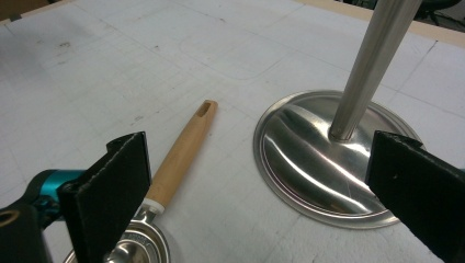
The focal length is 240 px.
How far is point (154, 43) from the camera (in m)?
0.357
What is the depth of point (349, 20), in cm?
35.9
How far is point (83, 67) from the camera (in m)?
0.329
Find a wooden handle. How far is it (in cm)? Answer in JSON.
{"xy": [174, 166], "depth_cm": 19.1}
